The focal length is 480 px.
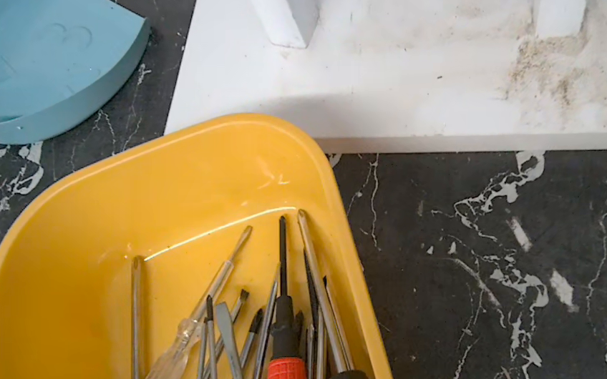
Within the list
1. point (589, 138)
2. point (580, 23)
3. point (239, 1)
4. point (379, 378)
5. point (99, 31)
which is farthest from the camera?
point (99, 31)

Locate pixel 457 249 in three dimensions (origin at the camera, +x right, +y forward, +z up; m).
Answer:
(0.083, 0.248, -0.030)

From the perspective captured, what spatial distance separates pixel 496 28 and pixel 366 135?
3.81 inches

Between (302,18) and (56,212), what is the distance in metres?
0.17

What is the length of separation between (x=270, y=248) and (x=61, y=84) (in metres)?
0.20

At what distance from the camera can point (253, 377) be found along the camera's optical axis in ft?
0.83

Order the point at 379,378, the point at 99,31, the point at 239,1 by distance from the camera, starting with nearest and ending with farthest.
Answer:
1. the point at 379,378
2. the point at 239,1
3. the point at 99,31

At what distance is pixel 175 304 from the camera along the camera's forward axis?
0.29 meters

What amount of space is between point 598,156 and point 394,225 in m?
0.12

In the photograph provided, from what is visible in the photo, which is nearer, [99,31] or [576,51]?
[576,51]

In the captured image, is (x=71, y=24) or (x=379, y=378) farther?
(x=71, y=24)

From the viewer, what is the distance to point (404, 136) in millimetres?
274

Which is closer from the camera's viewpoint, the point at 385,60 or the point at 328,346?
the point at 328,346

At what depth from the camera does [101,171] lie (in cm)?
26.5

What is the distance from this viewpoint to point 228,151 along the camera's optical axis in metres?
0.27

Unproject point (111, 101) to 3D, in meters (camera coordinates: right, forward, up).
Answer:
(-0.124, 0.381, 0.051)

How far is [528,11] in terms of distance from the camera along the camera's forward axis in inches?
10.97

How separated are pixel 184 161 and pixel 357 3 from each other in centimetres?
14.7

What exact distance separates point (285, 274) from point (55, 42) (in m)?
0.26

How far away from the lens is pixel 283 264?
270 millimetres

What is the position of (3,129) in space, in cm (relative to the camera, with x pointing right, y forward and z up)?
(-18.4, 36.8, 3.0)

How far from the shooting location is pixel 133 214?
28.8 centimetres

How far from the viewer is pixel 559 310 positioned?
0.21 m
